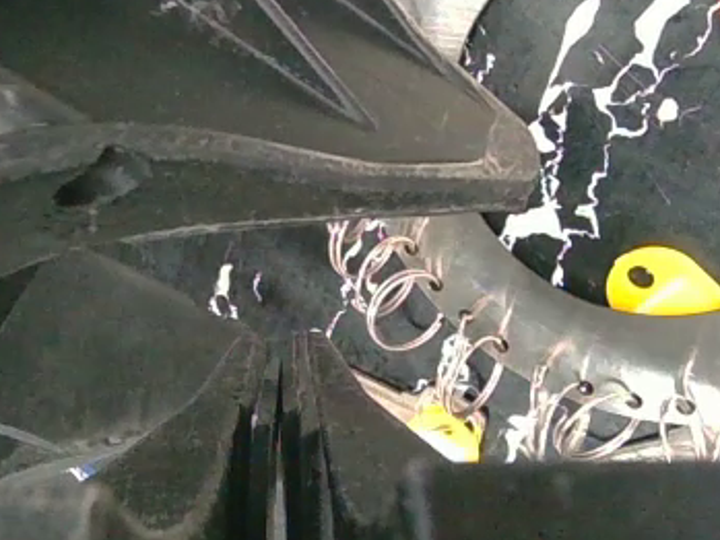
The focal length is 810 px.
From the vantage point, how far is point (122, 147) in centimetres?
7.3

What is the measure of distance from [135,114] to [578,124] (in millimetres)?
124

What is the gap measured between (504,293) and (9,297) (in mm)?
119

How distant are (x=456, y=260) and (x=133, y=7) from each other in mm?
130

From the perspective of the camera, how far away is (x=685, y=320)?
190 millimetres

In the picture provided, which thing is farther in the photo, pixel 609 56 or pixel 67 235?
pixel 609 56

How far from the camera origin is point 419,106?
0.393ft

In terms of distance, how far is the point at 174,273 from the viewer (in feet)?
0.864

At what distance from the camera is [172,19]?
0.100 m

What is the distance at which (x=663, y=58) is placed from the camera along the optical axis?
17.5 centimetres

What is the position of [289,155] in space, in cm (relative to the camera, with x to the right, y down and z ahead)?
(-0.8, -1.3, 9.4)

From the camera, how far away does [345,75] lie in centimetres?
11.4

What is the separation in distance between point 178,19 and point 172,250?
0.166 m

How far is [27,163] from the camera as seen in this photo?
65mm

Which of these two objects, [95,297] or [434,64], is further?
[95,297]

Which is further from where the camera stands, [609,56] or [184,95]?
[609,56]

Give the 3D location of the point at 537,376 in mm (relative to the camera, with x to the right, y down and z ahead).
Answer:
(45, 27, 213)

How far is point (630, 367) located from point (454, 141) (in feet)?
0.337

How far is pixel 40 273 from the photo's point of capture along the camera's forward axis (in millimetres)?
178

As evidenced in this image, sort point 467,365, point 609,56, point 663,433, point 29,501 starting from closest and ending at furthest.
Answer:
point 29,501 < point 609,56 < point 663,433 < point 467,365

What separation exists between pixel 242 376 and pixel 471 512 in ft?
0.267

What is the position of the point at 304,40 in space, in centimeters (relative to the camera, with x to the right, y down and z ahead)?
(-0.7, -3.0, 10.6)

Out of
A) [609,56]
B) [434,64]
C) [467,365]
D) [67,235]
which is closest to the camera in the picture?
[67,235]
